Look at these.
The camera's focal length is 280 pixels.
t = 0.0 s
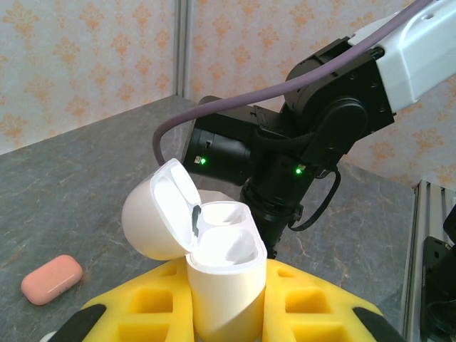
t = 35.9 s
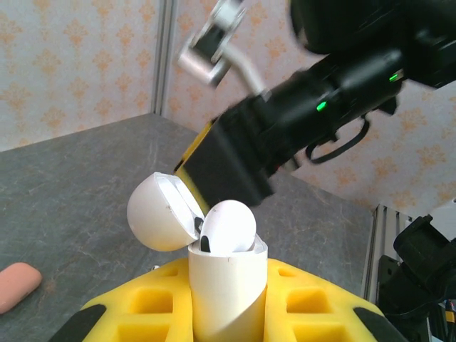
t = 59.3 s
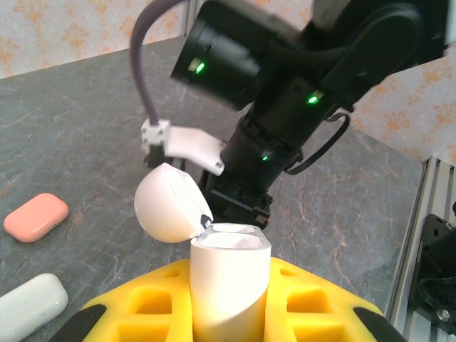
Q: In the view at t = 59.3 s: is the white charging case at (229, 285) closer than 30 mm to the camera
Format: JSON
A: {"value": false}
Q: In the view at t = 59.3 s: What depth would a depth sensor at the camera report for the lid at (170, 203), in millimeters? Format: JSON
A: {"value_mm": 66}
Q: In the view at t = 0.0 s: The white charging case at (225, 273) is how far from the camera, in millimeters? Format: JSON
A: {"value_mm": 64}
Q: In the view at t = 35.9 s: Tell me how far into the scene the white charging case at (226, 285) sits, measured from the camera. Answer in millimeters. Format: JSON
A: {"value_mm": 65}
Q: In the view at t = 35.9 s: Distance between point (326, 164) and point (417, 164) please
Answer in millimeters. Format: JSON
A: {"value_mm": 201}
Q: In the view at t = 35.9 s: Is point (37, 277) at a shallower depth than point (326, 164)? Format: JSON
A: {"value": true}
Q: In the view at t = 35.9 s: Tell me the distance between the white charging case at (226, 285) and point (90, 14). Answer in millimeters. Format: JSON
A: {"value_mm": 751}
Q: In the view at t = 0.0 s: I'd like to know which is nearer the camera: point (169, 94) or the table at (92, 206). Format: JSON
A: {"value": "table at (92, 206)"}
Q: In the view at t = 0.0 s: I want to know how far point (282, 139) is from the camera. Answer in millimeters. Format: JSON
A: {"value_mm": 227}
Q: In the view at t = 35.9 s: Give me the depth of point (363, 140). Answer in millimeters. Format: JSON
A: {"value_mm": 678}
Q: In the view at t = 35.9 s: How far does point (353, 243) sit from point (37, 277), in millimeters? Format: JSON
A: {"value_mm": 528}
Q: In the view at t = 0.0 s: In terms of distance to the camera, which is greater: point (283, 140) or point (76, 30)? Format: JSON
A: {"value": "point (76, 30)"}
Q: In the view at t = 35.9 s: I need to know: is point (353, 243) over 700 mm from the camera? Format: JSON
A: {"value": false}
